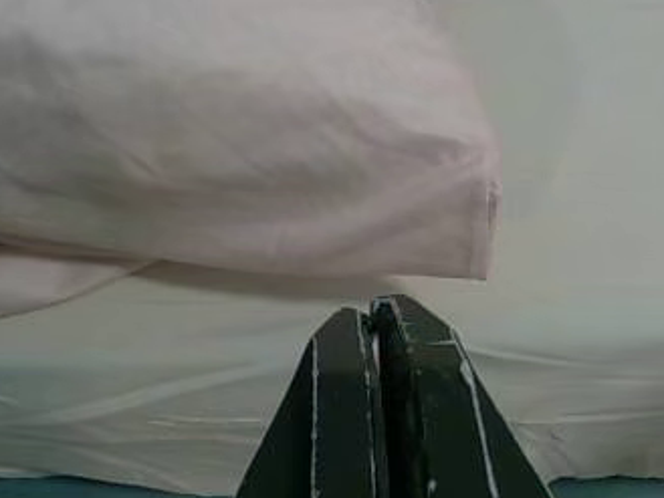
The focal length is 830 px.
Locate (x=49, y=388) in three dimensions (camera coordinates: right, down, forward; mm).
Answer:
(-147, 72, 414)

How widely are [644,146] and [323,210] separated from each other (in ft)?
0.668

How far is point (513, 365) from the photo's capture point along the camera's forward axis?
1.353ft

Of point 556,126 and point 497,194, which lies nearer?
point 497,194

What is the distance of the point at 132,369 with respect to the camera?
1.335 feet

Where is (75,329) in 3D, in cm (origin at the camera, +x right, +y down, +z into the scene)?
(-13.0, 4.0, 40.5)

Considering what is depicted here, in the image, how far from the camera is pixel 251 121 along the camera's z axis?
317mm

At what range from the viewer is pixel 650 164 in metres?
0.440

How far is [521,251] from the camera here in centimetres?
41.5

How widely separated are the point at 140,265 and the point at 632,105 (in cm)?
28.3

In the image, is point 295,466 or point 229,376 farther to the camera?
point 229,376

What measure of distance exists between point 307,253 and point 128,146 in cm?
9.2

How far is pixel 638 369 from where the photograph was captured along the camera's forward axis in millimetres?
422

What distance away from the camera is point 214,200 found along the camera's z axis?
342 millimetres

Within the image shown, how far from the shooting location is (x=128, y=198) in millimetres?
342

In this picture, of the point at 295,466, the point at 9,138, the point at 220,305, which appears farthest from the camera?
the point at 220,305

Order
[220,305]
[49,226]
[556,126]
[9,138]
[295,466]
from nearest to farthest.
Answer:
[295,466] → [9,138] → [49,226] → [220,305] → [556,126]

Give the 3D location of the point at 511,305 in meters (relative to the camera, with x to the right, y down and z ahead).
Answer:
(0.088, 0.028, 0.407)

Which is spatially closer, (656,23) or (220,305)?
(220,305)

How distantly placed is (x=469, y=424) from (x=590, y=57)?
1.419 ft

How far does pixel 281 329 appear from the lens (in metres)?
0.404

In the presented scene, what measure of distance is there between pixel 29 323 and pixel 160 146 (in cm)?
14.2

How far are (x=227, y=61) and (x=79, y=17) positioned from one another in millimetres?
58
